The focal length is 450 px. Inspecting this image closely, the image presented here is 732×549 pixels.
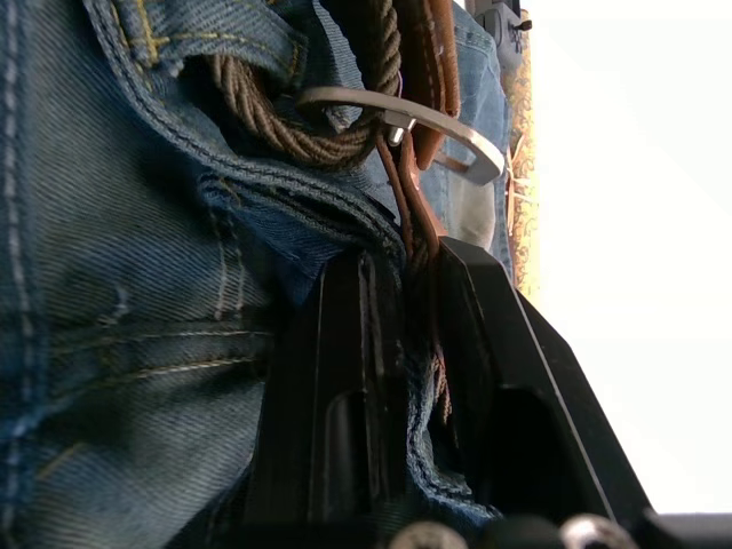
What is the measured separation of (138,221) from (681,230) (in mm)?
703

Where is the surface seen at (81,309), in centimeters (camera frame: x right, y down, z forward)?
(-4.6, 0.7, 7.3)

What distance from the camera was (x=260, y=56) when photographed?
3.24 inches

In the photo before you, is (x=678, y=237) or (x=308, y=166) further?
(x=678, y=237)

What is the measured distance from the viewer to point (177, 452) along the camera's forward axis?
7.9 cm

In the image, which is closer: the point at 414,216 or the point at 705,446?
the point at 414,216

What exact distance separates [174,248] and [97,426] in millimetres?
33

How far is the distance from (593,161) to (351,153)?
67.6 cm

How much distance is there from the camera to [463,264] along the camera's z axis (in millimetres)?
78

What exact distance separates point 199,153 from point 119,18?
2.3 cm

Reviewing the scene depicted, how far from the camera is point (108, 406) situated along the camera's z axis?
0.072m

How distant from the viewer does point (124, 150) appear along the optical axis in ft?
0.262

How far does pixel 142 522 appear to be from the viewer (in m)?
0.073

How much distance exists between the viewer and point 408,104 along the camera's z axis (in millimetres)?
83

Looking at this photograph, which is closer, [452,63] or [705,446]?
[452,63]

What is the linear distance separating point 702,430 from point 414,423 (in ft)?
2.081

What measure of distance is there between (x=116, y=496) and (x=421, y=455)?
5.4 centimetres

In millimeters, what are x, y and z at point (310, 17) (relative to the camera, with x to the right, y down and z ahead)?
(-12, -52, 94)

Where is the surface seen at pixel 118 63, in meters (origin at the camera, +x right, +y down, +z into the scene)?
(-0.040, -0.032, 0.072)

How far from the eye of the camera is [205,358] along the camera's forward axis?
8.9 cm

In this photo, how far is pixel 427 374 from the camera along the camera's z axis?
88mm
